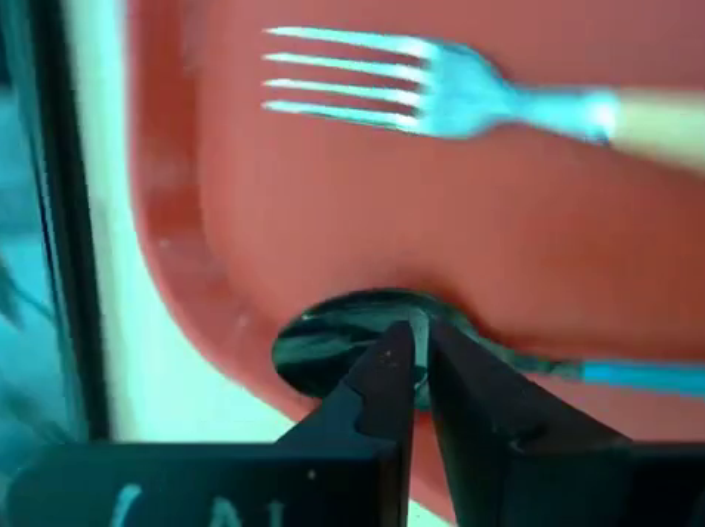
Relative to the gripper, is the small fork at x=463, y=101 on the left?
No.
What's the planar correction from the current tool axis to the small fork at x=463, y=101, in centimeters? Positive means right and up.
(1.2, 5.3)
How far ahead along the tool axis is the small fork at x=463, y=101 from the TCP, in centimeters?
3.5
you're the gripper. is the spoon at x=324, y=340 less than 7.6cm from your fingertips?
Yes.
